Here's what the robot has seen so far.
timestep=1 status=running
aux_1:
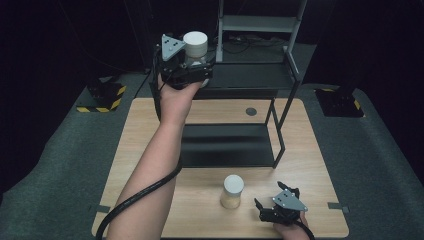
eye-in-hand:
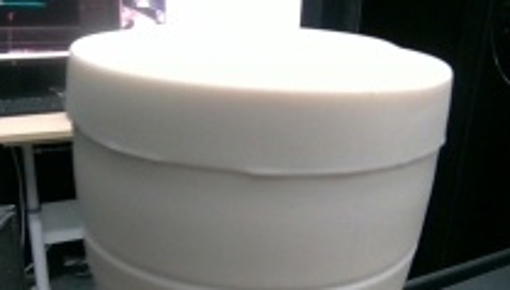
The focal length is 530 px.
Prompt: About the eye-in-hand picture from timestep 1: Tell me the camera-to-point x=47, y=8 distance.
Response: 192 cm

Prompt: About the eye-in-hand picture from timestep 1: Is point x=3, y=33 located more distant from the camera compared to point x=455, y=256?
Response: yes

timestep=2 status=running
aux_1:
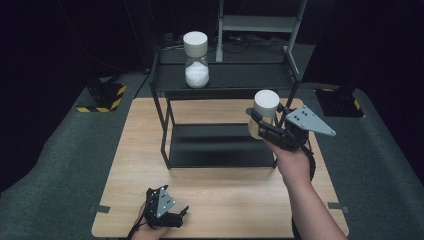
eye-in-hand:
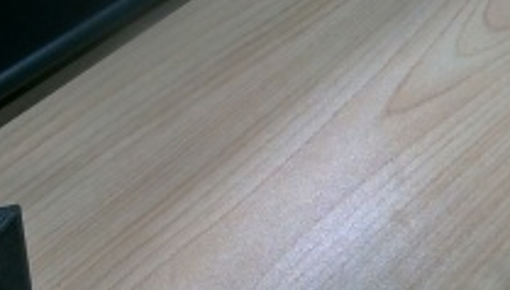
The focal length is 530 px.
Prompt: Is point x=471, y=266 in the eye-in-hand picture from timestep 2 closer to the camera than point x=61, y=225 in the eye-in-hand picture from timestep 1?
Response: yes

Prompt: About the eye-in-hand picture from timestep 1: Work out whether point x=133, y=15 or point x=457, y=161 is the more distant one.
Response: point x=133, y=15

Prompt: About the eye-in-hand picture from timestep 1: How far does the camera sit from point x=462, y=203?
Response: 132 cm

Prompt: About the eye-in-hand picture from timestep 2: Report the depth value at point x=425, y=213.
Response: 15 cm

